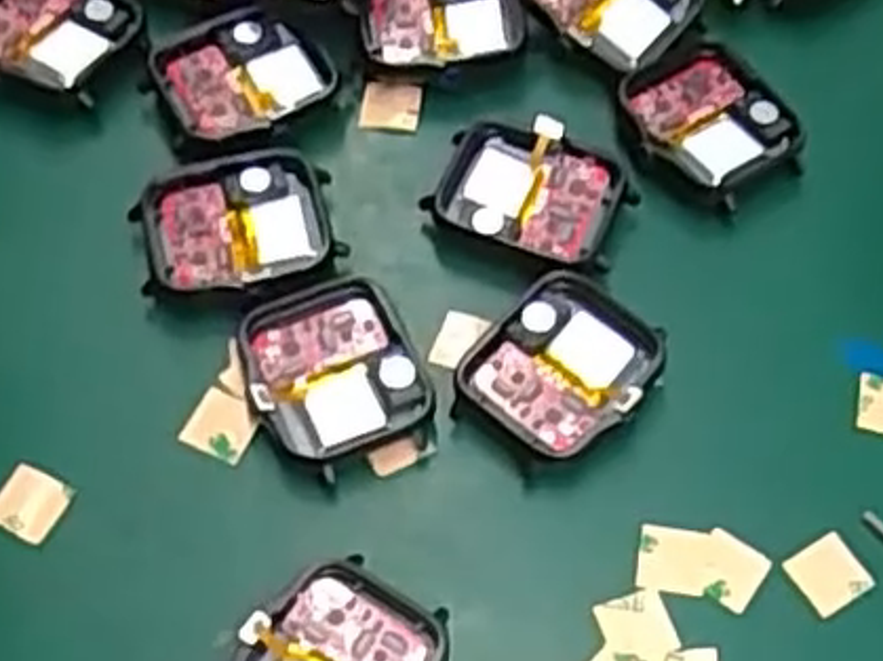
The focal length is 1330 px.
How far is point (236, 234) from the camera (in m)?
0.322
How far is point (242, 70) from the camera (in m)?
0.339
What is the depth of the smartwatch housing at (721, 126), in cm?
34.4
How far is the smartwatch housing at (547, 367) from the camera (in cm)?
31.4
